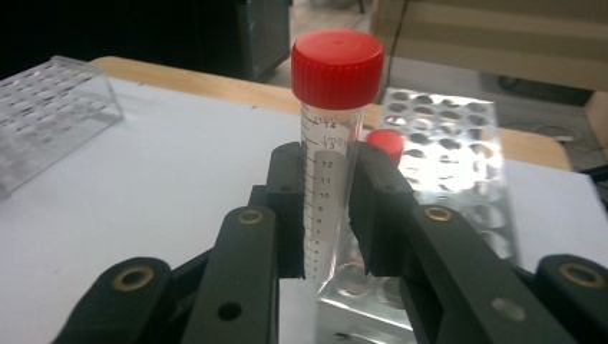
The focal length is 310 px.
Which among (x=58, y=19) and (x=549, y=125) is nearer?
(x=58, y=19)

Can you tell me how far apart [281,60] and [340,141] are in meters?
2.039

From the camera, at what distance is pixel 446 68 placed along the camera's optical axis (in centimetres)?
211.7

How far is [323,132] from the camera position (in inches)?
2.97

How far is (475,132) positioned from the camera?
265mm

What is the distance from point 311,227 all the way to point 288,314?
0.501 ft

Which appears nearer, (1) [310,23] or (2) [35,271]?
(2) [35,271]

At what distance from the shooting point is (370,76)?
66mm

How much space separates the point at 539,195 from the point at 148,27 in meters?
1.513

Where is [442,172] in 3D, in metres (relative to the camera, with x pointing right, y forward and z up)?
(0.102, 0.229, -0.001)

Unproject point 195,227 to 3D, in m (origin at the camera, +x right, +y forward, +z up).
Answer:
(-0.098, 0.282, -0.050)

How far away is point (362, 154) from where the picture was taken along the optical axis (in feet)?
0.304

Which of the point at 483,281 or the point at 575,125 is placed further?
the point at 575,125

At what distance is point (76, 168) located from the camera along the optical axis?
34.0cm

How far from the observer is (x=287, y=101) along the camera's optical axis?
1.600 ft

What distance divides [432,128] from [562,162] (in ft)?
0.766

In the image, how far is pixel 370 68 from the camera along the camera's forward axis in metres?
0.065
